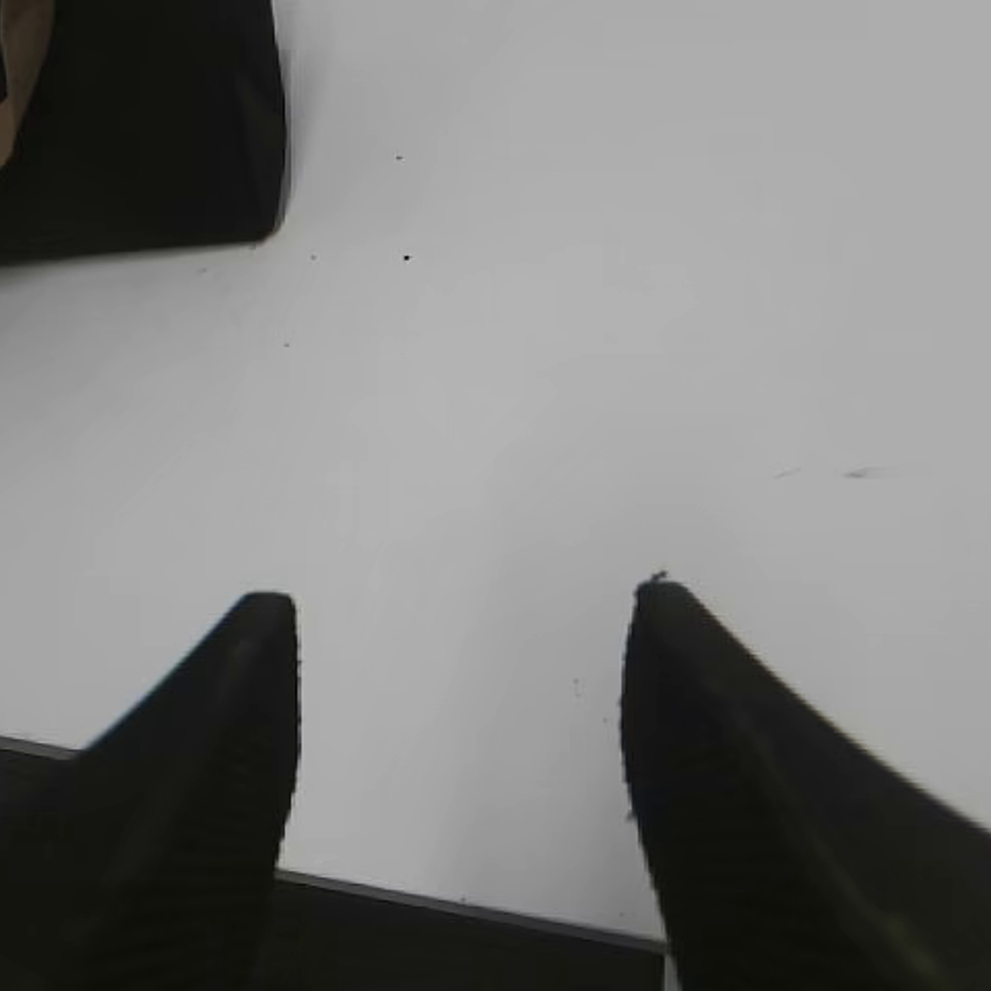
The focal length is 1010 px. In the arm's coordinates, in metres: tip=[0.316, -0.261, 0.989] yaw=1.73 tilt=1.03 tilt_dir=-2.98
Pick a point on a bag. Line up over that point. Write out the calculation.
Bag: at (58, 122)
Spot straight below the gripper: (459, 953)
Gap right in the image ≈ -0.150 m
Gap up in the image ≈ 0.286 m
Image right, in the arm's axes = (cos(yaw), sin(yaw)) = (cos(1.73), sin(1.73)) = (-0.159, 0.987)
Image up, in the arm's axes = (-sin(yaw), cos(yaw)) = (-0.987, -0.159)
Move = gap right · image right + gap up · image up = -0.150 · (-0.159, 0.987) + 0.286 · (-0.987, -0.159) = (-0.258, -0.194) m
Target = tip + move = (0.316, -0.261) + (-0.258, -0.194) = (0.058, -0.455) m
Distance to move = √((-0.258)² + (-0.194)²) = 0.323 m
Already lined up (within 0.02 m)? 0.323 ≥ 0.02, so no
